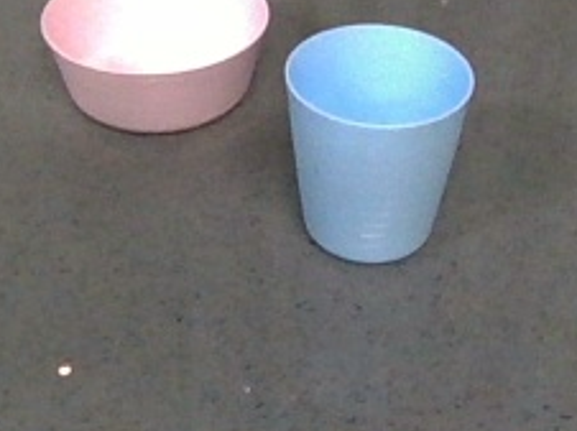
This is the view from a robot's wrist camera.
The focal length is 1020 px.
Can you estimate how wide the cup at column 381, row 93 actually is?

0.064 m

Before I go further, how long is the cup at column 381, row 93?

0.103 m

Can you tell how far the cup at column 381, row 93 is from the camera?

0.455 m

